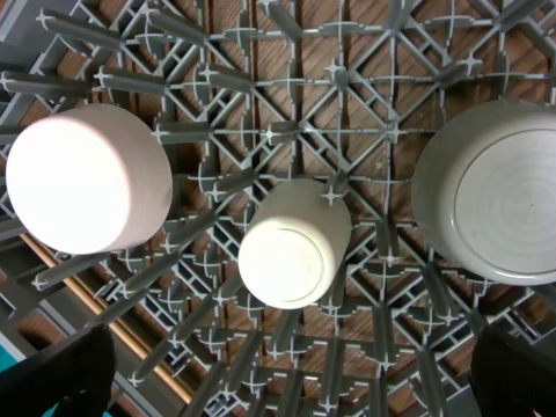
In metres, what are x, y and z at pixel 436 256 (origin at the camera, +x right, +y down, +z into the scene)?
(0.128, 0.039, 0.298)

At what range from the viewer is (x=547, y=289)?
0.252m

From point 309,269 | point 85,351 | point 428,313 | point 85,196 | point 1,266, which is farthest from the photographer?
point 1,266

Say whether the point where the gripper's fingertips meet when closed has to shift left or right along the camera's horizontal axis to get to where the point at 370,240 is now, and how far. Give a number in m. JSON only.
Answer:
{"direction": "right", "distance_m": 0.072}

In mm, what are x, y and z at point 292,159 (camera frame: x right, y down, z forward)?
(12, -40, 302)

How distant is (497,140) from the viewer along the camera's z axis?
194 millimetres

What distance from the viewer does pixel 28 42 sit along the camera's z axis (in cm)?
30.9

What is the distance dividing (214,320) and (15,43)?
283 millimetres

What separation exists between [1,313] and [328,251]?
28.2 cm

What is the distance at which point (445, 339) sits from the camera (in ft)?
1.025

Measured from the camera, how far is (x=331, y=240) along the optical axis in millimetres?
216

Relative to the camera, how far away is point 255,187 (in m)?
0.319

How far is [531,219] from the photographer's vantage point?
19.9 cm

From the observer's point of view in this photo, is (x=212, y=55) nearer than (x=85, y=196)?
No

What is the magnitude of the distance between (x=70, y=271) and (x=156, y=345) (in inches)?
4.69

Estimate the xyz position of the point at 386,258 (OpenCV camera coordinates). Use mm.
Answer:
(66, 31, 226)

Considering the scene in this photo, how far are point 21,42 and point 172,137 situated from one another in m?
0.157

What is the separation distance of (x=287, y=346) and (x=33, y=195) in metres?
0.212

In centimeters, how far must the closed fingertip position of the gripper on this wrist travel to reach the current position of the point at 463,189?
15.5

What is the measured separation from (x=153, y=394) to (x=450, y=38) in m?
0.385

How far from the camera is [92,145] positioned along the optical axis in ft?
0.835

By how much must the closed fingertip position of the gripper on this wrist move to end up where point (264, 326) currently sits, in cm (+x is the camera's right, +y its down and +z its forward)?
(-1.5, 7.5, 25.5)

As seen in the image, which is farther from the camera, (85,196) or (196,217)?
(196,217)

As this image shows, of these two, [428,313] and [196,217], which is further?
[196,217]

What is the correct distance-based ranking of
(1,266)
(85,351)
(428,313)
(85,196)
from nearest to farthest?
(85,351)
(85,196)
(428,313)
(1,266)

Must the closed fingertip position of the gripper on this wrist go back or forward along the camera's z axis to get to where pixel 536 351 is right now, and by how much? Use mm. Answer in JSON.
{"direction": "back", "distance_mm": 20}

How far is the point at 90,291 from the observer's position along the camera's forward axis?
1.219ft
